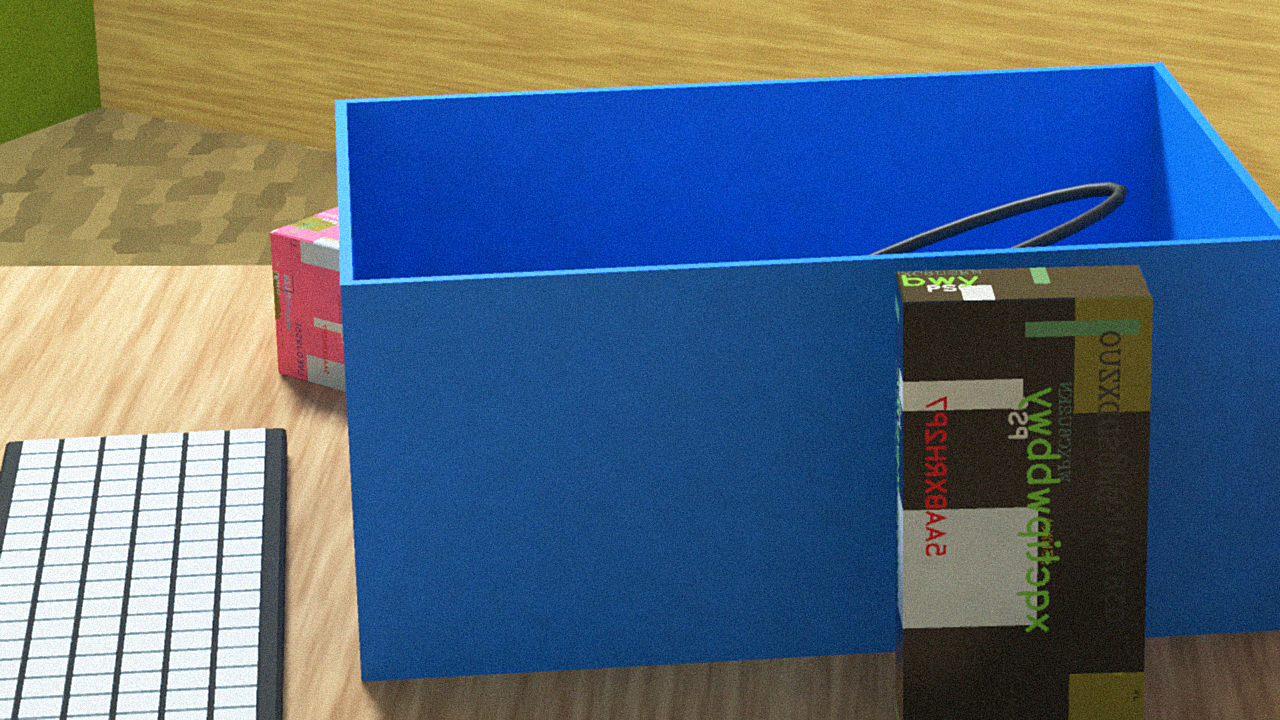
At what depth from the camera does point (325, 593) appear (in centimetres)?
163.9

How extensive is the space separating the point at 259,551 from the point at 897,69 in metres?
3.132

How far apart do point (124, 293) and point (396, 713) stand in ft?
1.804

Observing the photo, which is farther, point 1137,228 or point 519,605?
point 1137,228

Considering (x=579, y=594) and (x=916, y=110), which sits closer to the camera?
(x=579, y=594)

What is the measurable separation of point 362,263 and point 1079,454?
448 millimetres

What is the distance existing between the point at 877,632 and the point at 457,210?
31.8 centimetres

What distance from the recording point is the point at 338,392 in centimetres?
187.0

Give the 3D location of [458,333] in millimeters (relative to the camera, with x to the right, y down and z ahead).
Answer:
(-71, -10, 1507)

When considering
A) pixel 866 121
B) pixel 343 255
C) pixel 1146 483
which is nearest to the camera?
pixel 1146 483

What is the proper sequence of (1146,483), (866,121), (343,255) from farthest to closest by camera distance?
(866,121), (343,255), (1146,483)

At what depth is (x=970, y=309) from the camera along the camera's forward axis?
1411 millimetres

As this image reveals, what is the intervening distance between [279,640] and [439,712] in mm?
81

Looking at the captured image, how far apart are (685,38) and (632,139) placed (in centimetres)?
313.6

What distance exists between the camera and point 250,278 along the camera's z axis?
2035mm

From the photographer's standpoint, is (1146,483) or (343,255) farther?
(343,255)

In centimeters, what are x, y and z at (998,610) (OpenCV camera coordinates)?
(13.6, 9.5, 145.2)

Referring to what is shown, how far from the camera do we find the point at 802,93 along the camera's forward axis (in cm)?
175.1

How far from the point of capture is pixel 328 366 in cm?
187.1

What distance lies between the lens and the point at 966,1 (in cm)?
462.0

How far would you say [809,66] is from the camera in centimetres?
477.8

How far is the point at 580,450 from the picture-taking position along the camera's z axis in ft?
5.013

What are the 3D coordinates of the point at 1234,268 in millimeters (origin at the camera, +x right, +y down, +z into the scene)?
(236, -36, 1524)
